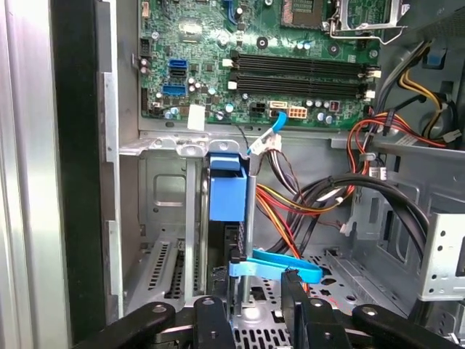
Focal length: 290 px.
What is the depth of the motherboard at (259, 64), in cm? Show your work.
Real size: about 24.5 cm
Edge pixels: (139, 64), (375, 64)
Size in the image = 375 - 139 = 236 px
Depth = focal length * real size / size in the image = 290 * 24.5 / 236 = 30.1 cm
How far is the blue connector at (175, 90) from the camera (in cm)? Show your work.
Real size: about 2.4 cm
Edge pixels: (162, 90), (186, 90)
Size in the image = 186 - 162 = 24 px
Depth = focal length * real size / size in the image = 290 * 2.4 / 24 = 29.0 cm
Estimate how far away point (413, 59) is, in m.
0.290
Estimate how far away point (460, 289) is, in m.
0.192
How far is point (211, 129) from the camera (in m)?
0.307
